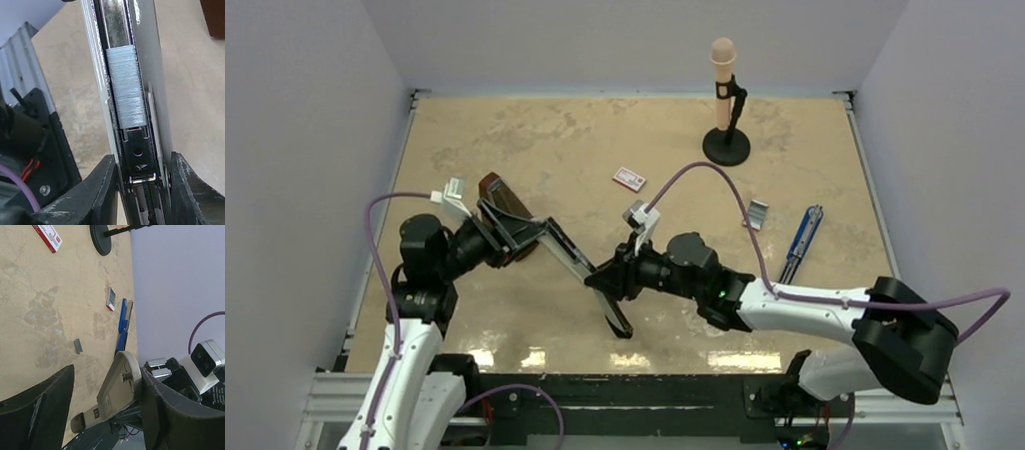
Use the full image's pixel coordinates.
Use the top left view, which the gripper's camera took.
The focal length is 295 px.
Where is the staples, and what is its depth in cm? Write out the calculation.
Position in the image: (126, 87)
Edge pixels: (120, 46), (134, 127)
Span in the image = √((134 - 120)² + (127 - 46)²) = 82 px
Actual span ≈ 3.6 cm
Depth = focal length × actual span / span in the image = 295 × 3.6 / 82 = 13.0 cm
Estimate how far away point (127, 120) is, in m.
0.13
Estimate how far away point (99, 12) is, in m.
0.12
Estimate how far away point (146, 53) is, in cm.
12.8
